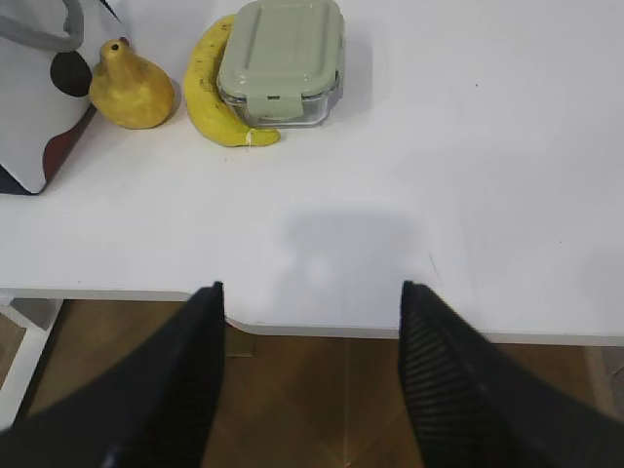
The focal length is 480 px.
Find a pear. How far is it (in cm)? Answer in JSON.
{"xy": [132, 88], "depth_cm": 42.5}
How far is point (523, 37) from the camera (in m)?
0.509
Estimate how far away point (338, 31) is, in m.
0.438
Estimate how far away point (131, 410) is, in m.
0.069
